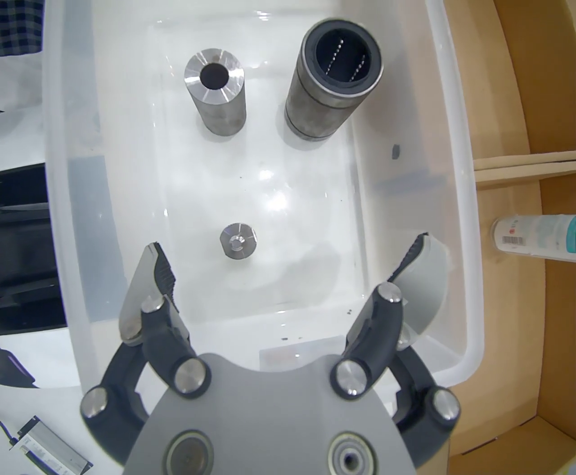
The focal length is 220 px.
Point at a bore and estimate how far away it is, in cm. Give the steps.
Location: (214, 76)
Edges: (200, 76), (228, 76)
Span in pixels = 228 - 200 = 28 px
True span: about 1.8 cm
Depth = focal length * true span / span in pixels = 220 * 1.8 / 28 = 14.1 cm
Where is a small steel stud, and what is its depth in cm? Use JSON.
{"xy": [239, 240], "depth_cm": 13.8}
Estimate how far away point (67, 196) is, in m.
0.085
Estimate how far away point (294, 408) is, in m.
0.052
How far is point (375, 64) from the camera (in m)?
0.123
